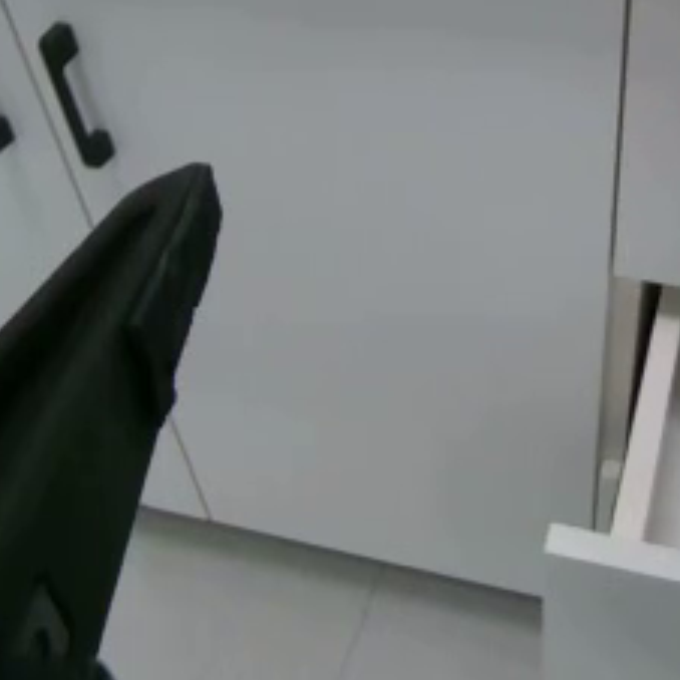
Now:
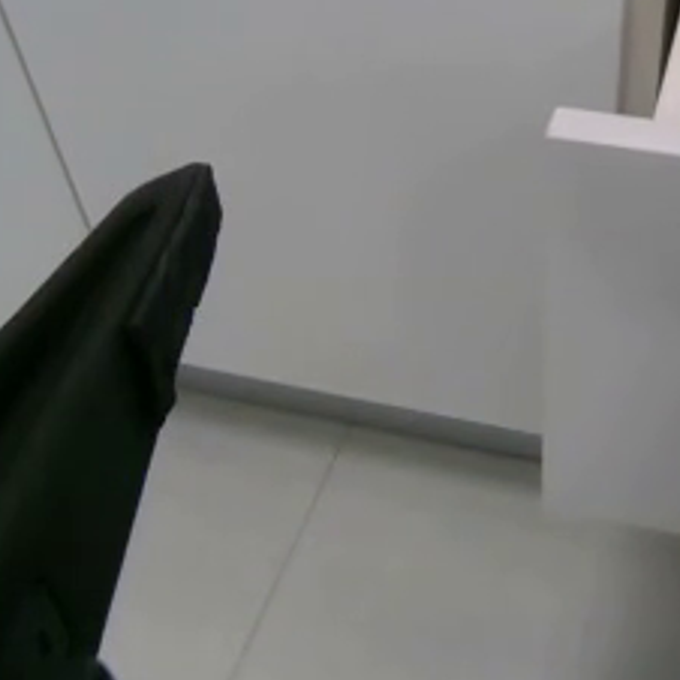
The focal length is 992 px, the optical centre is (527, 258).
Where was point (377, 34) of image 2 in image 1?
[417, 342]
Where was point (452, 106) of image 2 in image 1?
[474, 389]
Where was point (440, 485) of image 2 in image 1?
[456, 622]
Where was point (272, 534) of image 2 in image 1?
[320, 664]
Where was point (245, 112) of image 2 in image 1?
[311, 379]
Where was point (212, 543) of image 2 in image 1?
[271, 672]
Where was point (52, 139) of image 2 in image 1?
hidden
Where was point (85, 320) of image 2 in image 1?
on the gripper
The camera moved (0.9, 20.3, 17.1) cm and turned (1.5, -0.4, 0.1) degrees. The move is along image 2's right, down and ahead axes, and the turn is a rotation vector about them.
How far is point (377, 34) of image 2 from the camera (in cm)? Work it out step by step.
Same point in image 1: (417, 342)
Lens distortion: small
Without the rotation = (417, 342) rotated by (-1.5, 0.4, -0.1) degrees = (424, 368)
Parallax in y = 368 - 34 = 334 px
Pixels from centre = 368 - 258 = 110 px
Depth = (focal length × move down - pixels from centre × move ahead) / parallax = (992 × 20.3 - 110 × 17.1) / 334 = (20137.6 - 1881) / 334 = 18256.6 / 334 = 54.7 cm
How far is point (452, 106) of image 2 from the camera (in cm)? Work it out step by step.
Same point in image 1: (474, 389)
Lens distortion: small
Without the rotation = (474, 389) rotated by (-1.5, 0.4, -0.1) degrees = (481, 416)
Parallax in y = 416 - 106 = 310 px
Pixels from centre = 416 - 258 = 158 px
Depth = (focal length × move down - pixels from centre × move ahead) / parallax = (992 × 20.3 - 158 × 17.1) / 310 = (20137.6 - 2701.8) / 310 = 17435.8 / 310 = 56.2 cm
